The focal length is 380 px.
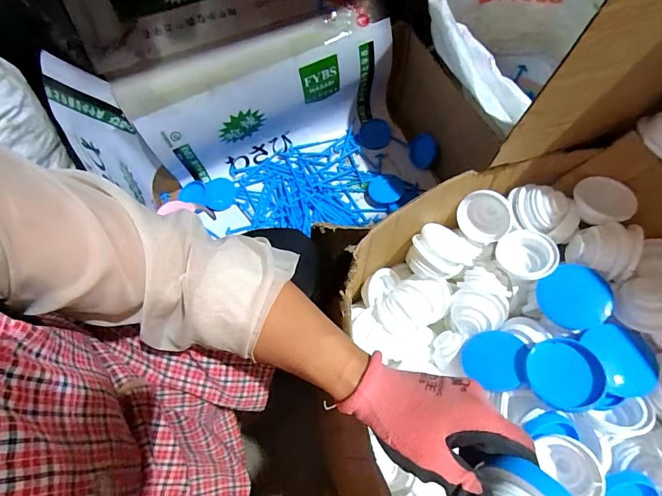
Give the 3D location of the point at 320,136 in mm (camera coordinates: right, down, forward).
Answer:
(-26, -273, 931)

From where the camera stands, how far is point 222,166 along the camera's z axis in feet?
2.897

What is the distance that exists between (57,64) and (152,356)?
18.46 inches

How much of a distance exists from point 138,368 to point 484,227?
487 millimetres

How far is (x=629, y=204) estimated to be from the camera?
498mm

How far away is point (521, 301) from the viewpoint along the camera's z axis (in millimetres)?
526

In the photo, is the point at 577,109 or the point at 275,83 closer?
the point at 577,109

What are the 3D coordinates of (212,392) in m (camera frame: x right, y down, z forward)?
(-0.127, 0.155, 0.410)

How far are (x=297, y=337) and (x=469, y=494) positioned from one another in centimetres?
15.7

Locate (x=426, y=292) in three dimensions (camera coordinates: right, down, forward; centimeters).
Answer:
(13.7, 6.4, 54.6)

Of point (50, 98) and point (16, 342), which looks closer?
point (16, 342)

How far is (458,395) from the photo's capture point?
26.6cm

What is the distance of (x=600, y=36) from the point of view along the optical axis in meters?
0.342

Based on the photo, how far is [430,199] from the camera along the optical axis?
494mm

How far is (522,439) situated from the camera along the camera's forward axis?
0.254m

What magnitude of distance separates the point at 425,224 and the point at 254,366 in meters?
0.298

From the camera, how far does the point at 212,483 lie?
0.466m

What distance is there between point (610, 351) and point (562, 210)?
0.183 m

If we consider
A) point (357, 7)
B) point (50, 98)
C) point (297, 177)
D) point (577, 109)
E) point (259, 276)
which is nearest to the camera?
point (259, 276)

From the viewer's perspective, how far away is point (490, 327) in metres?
0.513

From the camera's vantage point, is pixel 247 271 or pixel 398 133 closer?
pixel 247 271

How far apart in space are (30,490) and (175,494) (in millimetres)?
219

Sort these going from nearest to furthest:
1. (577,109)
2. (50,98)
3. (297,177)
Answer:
(577,109) < (50,98) < (297,177)
